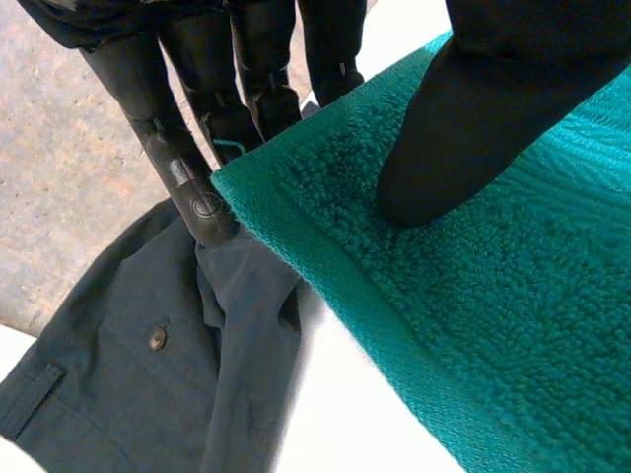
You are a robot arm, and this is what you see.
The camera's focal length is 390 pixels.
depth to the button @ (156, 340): 27.0 centimetres
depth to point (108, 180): 56.0 centimetres
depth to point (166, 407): 25.9 centimetres
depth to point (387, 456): 18.2 centimetres
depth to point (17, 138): 50.6 centimetres
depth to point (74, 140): 53.0 centimetres
